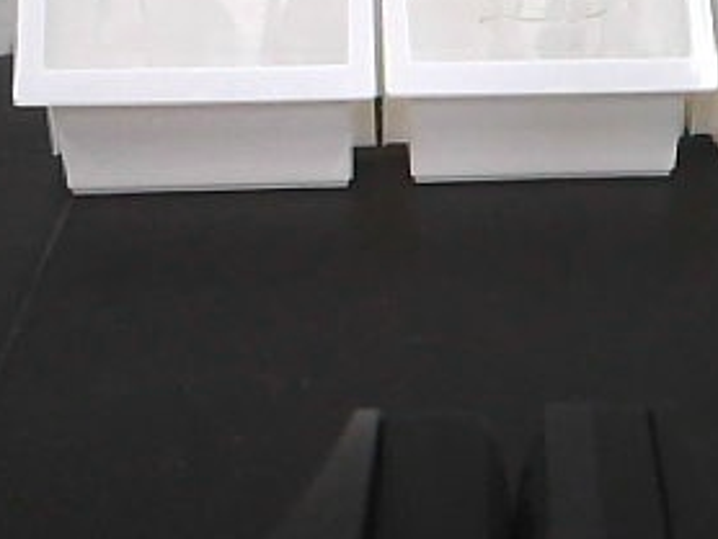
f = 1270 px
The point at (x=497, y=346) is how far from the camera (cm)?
It's 48 centimeters away.
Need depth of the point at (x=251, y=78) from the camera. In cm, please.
Somewhere near 57 centimeters.
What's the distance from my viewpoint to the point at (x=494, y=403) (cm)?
Roughly 45 centimeters from the viewpoint.
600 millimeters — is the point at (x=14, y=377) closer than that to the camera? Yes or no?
yes
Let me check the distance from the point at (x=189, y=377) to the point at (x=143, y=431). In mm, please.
Close to 35 millimeters.
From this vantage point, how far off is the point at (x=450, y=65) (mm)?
Approximately 574 millimeters.
